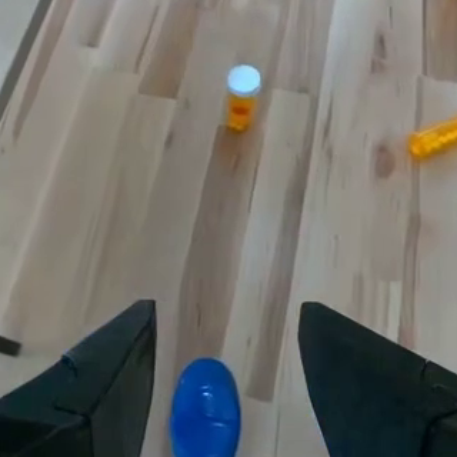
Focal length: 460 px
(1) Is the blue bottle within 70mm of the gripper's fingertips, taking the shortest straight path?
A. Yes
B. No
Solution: B
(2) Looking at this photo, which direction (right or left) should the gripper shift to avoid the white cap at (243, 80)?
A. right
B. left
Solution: B
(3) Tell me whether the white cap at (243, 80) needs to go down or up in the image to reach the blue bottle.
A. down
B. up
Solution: A
